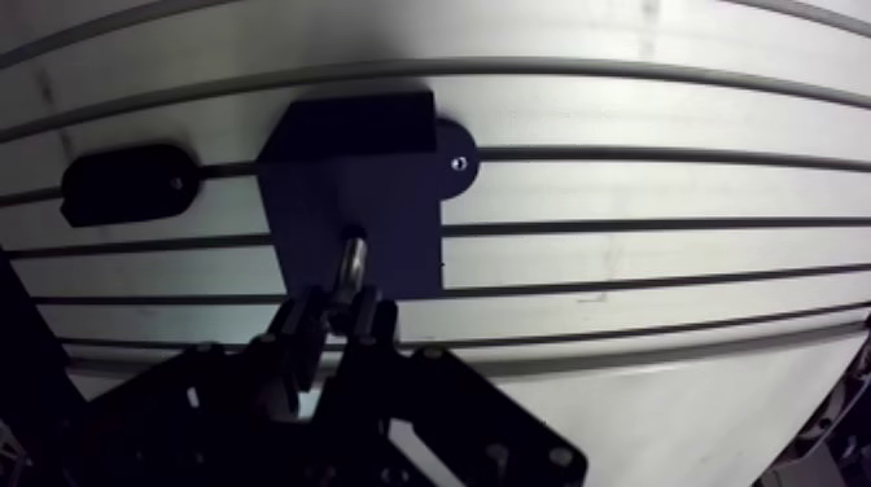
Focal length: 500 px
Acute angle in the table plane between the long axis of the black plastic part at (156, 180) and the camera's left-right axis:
0°
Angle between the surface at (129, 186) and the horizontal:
14°
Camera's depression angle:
53°
